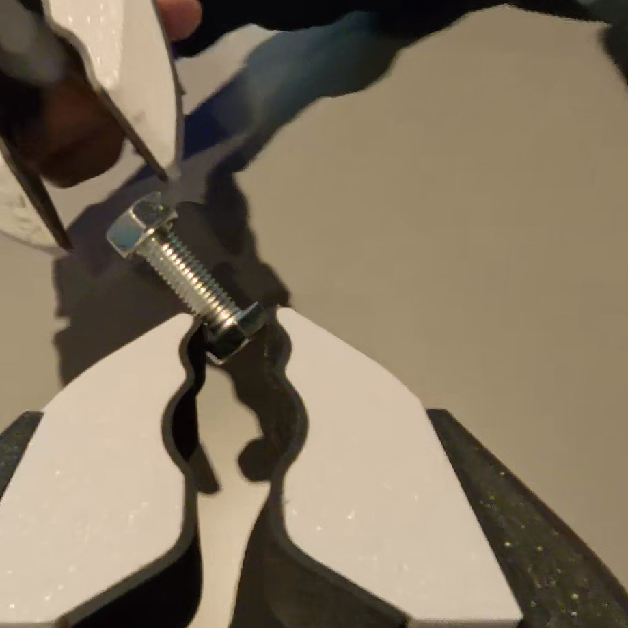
**Which is at less depth: the grey table at <540, 386> or the silver bolt at <184, 276>?**
The silver bolt, I think.

**Distance from the spot at pixel <225, 235> to the grey table at <540, 386> in centimetres?**
Around 15.8cm, point to point.

**I'd like to know which is nearer the camera: the hex nut at <142, 226> or the spot at pixel <250, 447>.**
the hex nut at <142, 226>

**Answer this for the image: the spot at pixel <96, 533> closer to the camera than the spot at pixel <197, 344>?**
Yes

**I'm checking: the spot at pixel <225, 235> further than 20cm from the camera?**
Yes

**what depth is the spot at pixel <262, 419> at
(Unit: centimetres)**
About 21.1cm.

